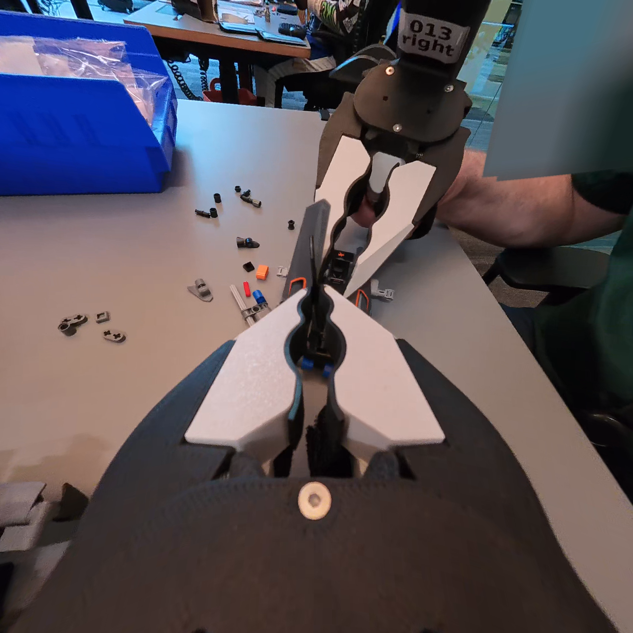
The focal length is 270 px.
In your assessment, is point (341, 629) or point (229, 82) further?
point (229, 82)

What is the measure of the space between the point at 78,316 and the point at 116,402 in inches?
3.13

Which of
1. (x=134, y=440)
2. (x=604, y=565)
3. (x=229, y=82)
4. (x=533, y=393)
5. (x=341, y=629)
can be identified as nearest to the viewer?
(x=341, y=629)

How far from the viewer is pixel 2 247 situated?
23.1cm

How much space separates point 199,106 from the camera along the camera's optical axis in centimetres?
46.2

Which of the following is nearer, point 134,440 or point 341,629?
point 341,629

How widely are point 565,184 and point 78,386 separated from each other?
50.1cm

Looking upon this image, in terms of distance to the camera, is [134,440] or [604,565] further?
[604,565]

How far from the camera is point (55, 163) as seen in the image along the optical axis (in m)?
0.254

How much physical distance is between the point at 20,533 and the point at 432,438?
165mm

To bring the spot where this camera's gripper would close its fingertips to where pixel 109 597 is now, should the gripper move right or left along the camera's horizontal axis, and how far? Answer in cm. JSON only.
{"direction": "left", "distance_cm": 3.0}

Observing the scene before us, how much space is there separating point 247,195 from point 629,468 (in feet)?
1.440

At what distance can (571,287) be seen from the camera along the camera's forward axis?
377mm

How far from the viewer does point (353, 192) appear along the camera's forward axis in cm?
18.5

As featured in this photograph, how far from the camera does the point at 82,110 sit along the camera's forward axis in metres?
0.225

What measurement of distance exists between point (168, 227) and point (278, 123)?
1.046 ft

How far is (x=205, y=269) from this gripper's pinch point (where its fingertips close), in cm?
14.2

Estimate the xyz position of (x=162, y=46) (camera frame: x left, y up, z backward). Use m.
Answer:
(0.690, 1.212, -1.192)

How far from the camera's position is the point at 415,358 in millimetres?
87

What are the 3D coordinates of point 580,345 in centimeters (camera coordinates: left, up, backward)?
(-26.3, -2.9, -26.5)

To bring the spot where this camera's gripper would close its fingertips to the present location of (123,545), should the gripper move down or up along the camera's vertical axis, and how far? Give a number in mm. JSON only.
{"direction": "down", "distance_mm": 53}

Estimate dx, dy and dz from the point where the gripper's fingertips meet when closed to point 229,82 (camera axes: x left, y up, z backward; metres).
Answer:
(0.419, 1.113, -1.128)

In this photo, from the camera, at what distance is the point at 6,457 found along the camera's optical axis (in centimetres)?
14.7

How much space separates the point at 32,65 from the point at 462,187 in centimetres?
50.3

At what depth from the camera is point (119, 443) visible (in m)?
0.157

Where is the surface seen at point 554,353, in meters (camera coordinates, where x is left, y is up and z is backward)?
(-0.267, -0.042, -0.298)

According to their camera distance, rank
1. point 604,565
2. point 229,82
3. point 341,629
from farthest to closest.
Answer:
point 229,82 > point 604,565 > point 341,629
